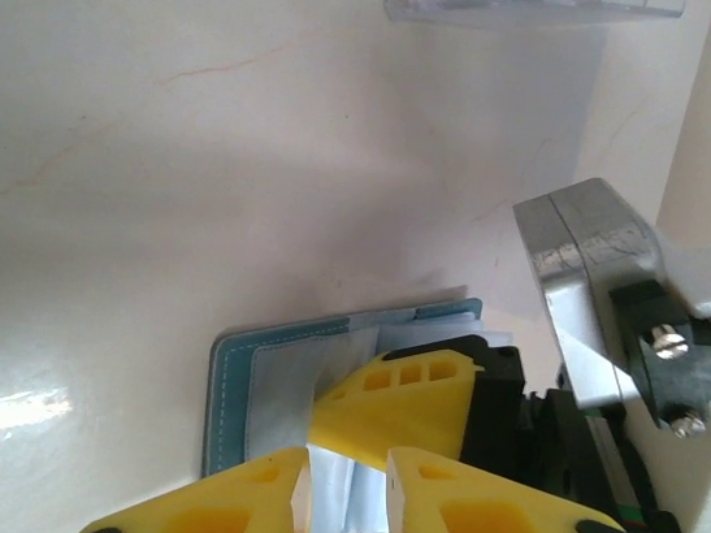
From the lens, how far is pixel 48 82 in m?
0.101

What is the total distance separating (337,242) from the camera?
18.2 cm

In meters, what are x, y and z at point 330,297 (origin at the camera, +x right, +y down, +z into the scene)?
(-0.009, 0.011, 0.186)

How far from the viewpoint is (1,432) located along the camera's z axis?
0.356 feet

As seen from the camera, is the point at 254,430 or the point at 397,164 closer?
the point at 254,430

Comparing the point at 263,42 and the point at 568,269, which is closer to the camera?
the point at 568,269

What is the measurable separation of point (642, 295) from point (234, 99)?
107mm

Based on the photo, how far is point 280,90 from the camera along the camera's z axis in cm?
14.7

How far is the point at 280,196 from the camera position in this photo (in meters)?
0.156

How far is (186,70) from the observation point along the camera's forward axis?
12.3 centimetres

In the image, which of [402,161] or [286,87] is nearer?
[286,87]

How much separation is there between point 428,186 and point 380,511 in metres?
0.149

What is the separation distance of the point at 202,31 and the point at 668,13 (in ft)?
0.625

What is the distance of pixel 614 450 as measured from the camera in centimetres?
14.0

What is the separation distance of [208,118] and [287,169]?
3.1 centimetres

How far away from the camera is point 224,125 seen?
13.5cm

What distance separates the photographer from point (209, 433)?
0.153 m

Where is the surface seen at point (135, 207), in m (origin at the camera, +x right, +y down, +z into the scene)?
(-0.053, -0.014, 0.121)

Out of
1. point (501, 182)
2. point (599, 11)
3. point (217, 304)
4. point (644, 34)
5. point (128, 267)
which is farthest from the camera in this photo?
point (644, 34)

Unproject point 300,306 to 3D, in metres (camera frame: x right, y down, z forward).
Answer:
(-0.019, 0.014, 0.175)

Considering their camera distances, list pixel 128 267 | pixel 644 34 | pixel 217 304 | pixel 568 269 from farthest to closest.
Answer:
pixel 644 34, pixel 217 304, pixel 128 267, pixel 568 269

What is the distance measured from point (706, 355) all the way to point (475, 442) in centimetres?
8.8

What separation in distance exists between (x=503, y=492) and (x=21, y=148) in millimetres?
107
